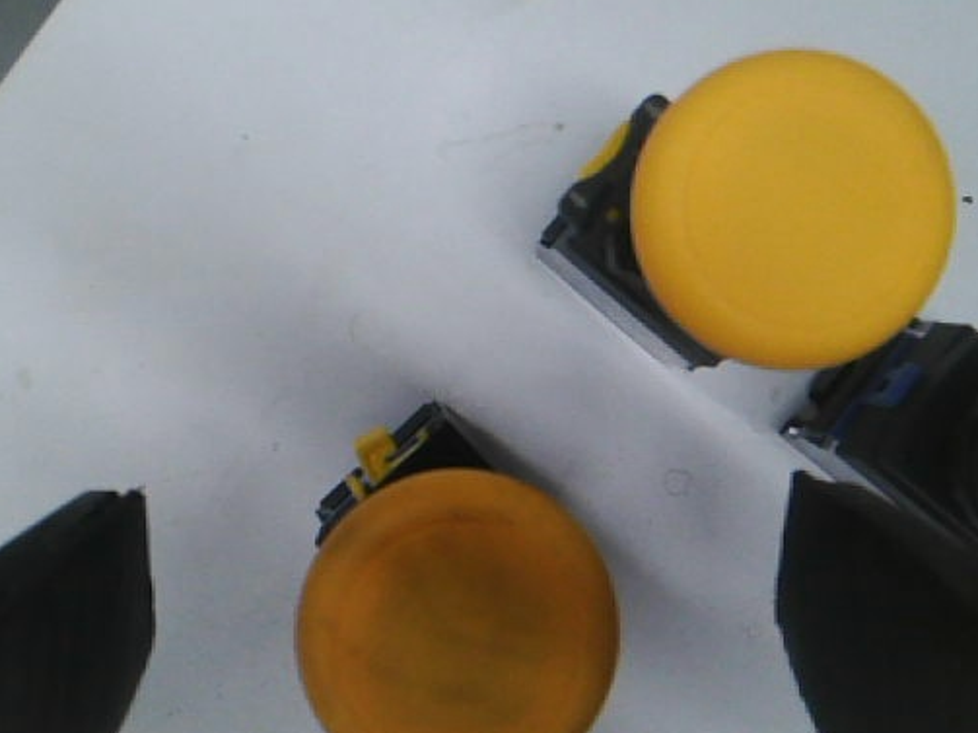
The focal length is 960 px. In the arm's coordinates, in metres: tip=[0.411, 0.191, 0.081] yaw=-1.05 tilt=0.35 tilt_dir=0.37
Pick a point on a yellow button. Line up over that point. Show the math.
Yellow button: at (794, 197)
Going straight down, the gripper lands at: (461, 606)
Offset right in the image ≈ 0.037 m
Offset up in the image ≈ 0.050 m
Image right, in the arm's axes = (cos(yaw), sin(yaw)) = (cos(-1.05), sin(-1.05)) = (0.498, -0.867)
Image up, in the arm's axes = (-sin(yaw), cos(yaw)) = (0.867, 0.498)
Move = offset right × image right + offset up × image up = 0.037 × (0.498, -0.867) + 0.050 × (0.867, 0.498) = (0.062, -0.007) m
New position = tip + move = (0.411, 0.191) + (0.062, -0.007) = (0.473, 0.184) m
Length of the move = √(0.062² + (-0.007)²) = 0.062 m
Lined up before moving (within 0.02 m)? 0.062 ≥ 0.02, so no
